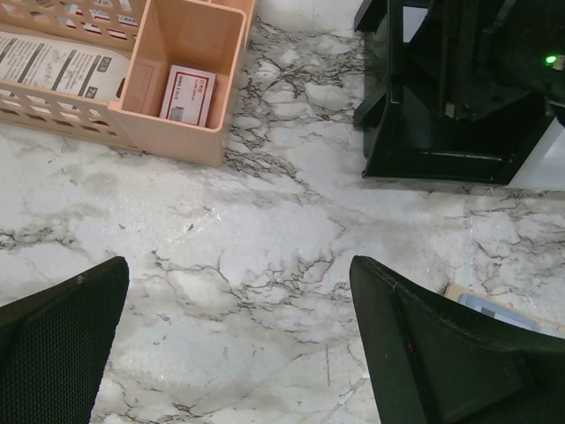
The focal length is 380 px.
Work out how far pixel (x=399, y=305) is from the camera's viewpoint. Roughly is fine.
10 cm

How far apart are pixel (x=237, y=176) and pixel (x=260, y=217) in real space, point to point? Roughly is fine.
4 cm

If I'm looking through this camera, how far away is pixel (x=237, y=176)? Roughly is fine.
32 cm

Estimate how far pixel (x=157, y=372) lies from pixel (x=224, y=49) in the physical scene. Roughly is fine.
25 cm

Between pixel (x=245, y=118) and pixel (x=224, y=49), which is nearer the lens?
Pixel (x=224, y=49)

